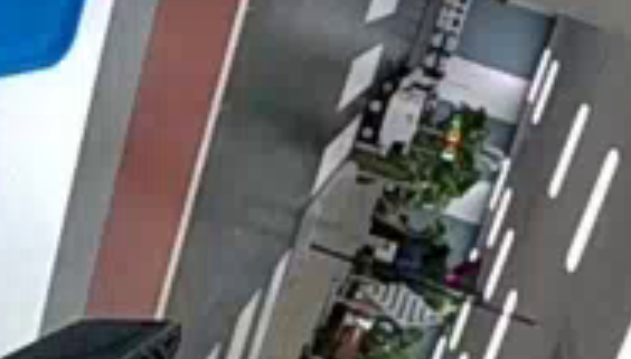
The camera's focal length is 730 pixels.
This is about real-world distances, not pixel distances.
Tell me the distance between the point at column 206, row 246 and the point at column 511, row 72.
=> 9.95 m
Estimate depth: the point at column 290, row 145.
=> 5.76 m
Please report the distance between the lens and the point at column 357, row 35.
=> 6.93 m
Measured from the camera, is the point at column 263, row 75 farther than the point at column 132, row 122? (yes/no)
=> yes
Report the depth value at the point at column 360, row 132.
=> 9.83 m
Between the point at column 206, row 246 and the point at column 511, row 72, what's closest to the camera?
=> the point at column 206, row 246
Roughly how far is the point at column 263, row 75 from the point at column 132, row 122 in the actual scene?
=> 1.52 m
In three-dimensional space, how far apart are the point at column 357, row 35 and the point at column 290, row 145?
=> 1.72 m
